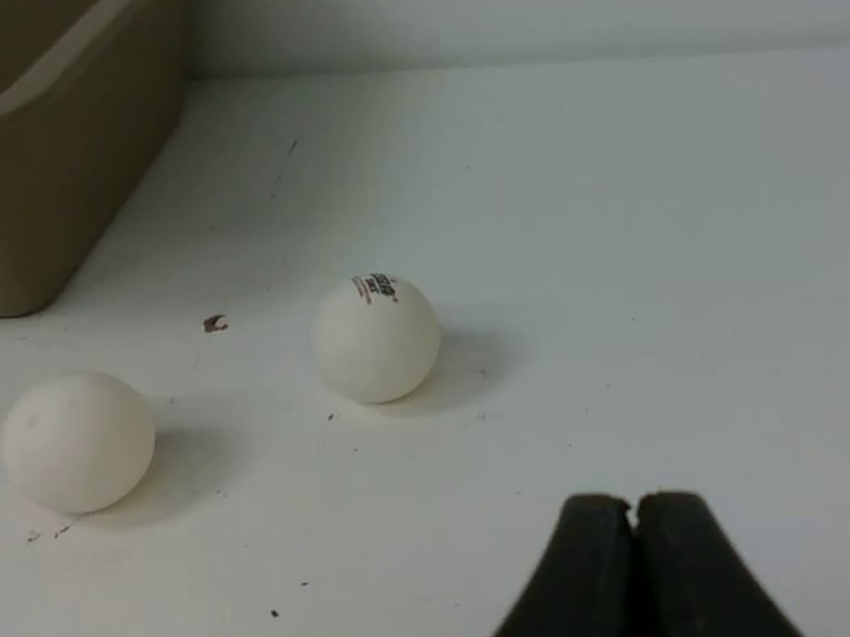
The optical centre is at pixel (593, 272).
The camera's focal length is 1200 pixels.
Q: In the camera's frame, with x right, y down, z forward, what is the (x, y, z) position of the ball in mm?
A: [-64, 19, 356]
